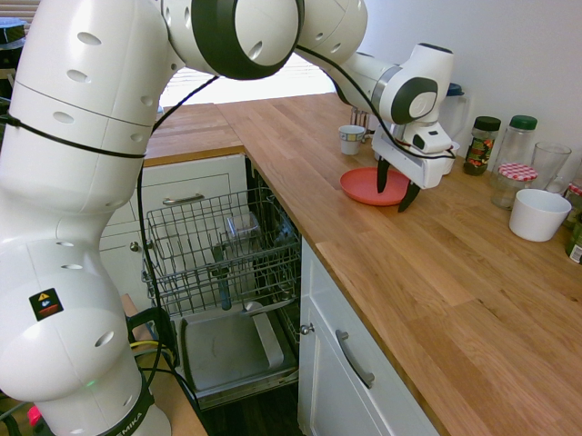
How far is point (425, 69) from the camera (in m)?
0.621
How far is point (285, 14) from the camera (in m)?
0.308
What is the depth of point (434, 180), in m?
0.720
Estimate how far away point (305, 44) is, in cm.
44.1
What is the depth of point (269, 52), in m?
0.319
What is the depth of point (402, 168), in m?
0.778
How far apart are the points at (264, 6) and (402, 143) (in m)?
0.521
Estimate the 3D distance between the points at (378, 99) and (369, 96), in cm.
2.2
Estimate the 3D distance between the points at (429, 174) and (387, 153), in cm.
13.5
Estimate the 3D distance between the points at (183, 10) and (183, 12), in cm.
0.1
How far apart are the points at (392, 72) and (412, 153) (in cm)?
18.9
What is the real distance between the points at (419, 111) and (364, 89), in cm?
10.6
